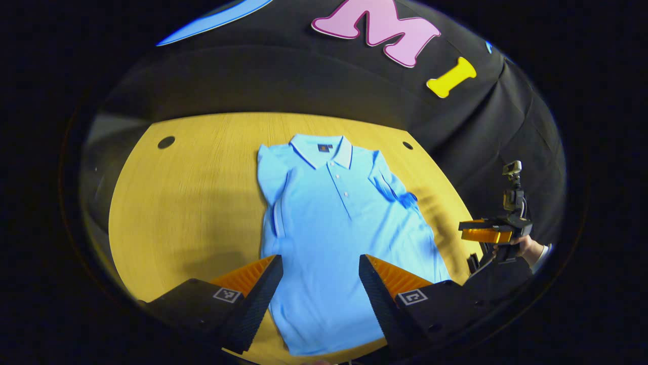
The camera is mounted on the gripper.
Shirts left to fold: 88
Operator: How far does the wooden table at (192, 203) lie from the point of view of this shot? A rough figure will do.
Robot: From the lens, the wooden table at (192, 203) is about 8 in away.
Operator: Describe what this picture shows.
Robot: A light blue polo shirt lies spread out on a wooden table between two gripper jaws, with dark fabric and colourful letters behind it.
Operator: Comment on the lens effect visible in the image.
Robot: Wide fisheye distortion with dark, rounded edges.
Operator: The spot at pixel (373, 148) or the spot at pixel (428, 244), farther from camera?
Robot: Checking the spot at pixel (373, 148) against the spot at pixel (428, 244), the farther from the camera turns out to be the spot at pixel (373, 148).
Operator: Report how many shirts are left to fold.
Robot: There are 88 shirts left to fold.
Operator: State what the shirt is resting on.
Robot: The shirt is lying on a wooden table.
